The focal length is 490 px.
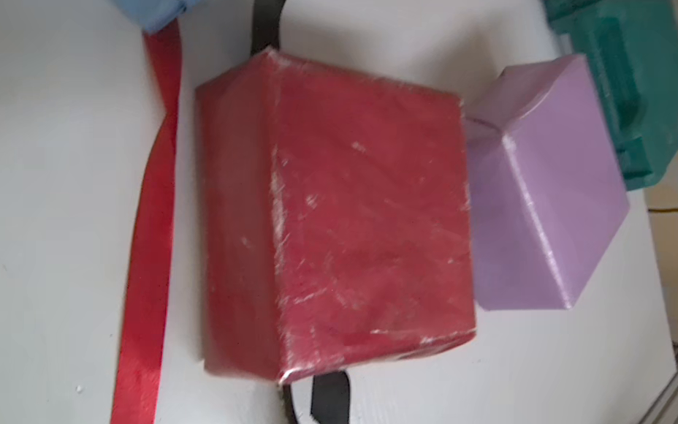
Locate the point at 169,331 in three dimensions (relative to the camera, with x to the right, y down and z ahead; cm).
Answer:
(-8.5, 5.6, 24.8)

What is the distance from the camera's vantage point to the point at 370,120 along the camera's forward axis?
0.235 metres

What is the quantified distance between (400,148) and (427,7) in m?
0.184

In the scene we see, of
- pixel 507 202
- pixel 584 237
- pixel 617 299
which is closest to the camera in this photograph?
pixel 507 202

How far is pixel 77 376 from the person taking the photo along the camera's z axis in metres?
0.223

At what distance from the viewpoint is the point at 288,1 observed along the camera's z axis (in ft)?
1.000

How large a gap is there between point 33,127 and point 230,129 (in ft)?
0.281

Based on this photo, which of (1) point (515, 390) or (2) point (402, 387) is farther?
(1) point (515, 390)

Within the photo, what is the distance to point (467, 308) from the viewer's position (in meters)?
0.265

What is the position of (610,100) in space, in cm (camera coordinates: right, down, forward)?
(26.8, -10.3, 47.5)

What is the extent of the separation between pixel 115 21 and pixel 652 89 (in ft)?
1.659

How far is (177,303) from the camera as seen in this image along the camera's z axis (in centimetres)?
25.1

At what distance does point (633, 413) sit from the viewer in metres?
0.531

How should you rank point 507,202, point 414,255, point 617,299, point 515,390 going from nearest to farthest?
point 414,255
point 507,202
point 515,390
point 617,299

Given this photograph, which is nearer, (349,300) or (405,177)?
(349,300)

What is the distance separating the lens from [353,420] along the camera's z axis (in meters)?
0.311

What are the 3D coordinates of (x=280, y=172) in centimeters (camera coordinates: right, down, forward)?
(-2.4, -1.5, 20.5)

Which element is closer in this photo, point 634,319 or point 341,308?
point 341,308

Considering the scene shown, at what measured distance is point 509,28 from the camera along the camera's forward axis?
0.445 m

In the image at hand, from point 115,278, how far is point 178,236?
0.035 meters

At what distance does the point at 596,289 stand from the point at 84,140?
48.7 cm

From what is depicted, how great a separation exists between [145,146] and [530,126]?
0.765 feet

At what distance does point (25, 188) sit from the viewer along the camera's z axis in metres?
0.217
